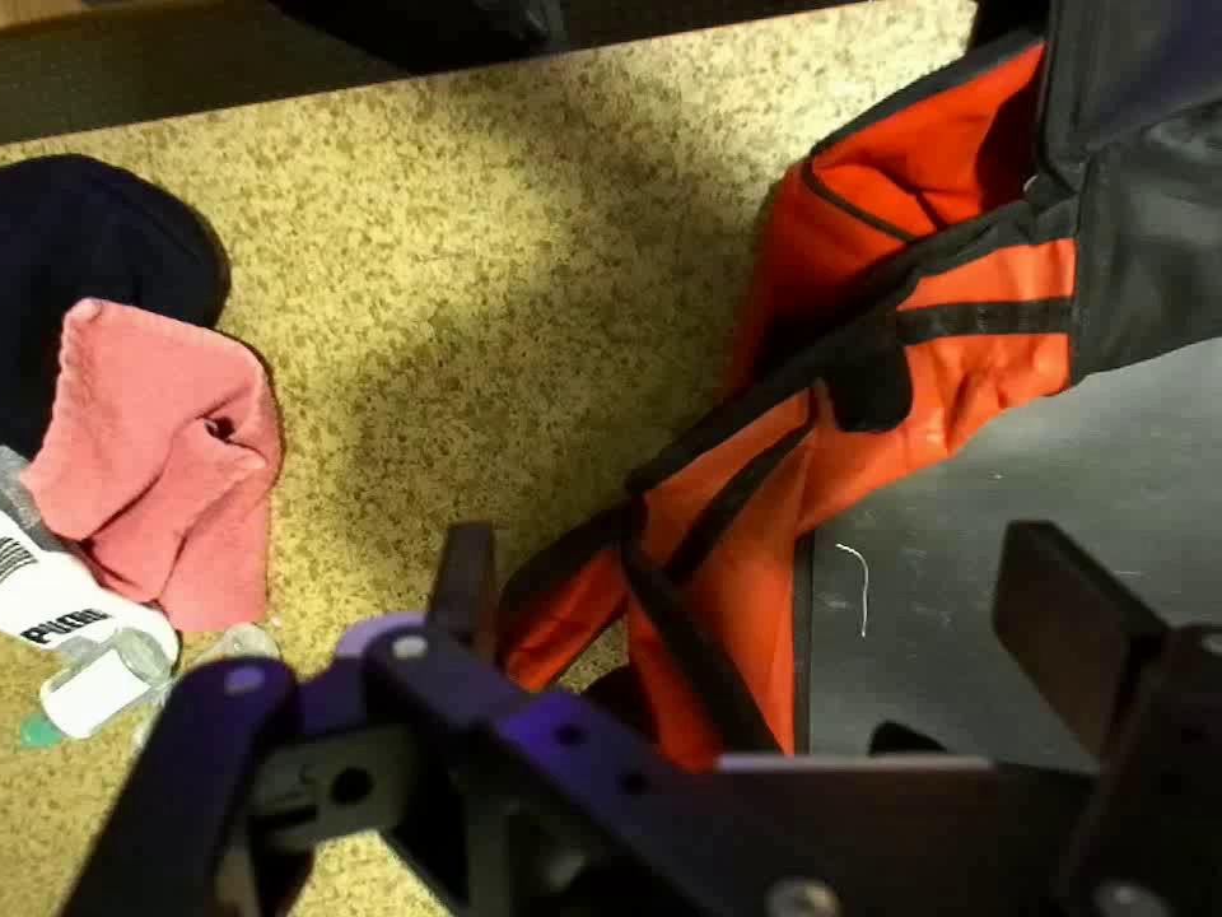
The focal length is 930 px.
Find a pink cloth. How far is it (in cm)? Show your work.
Location: (148, 479)
Endpoints: (45, 437), (267, 498)
Apparent size = √((267 − 45)² + (498 − 437)²) = 230 px
True size ≈ 11.0 cm
Distance from the camera = focal length × true size / apparent size = 930 × 11.0 / 230 = 44.5 cm
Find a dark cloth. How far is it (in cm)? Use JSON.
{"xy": [52, 233], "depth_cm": 43.9}
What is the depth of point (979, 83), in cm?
32.1
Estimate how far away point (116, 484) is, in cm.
45.8
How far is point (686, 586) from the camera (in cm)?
41.9
